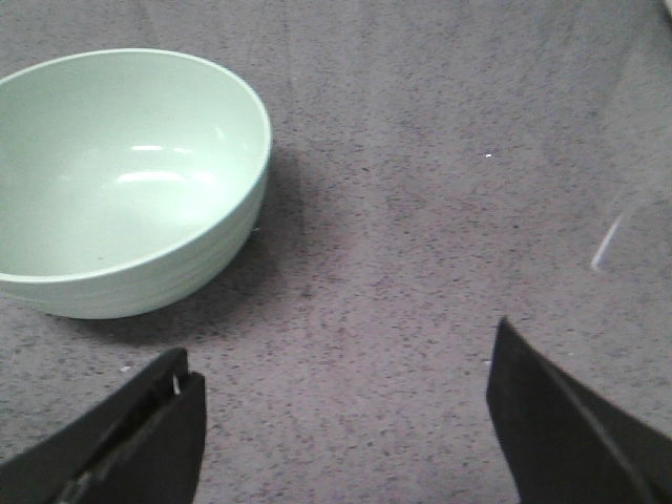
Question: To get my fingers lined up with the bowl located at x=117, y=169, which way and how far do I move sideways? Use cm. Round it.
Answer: Left by 16 cm

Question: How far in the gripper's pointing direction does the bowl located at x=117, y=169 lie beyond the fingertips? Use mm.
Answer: 275 mm

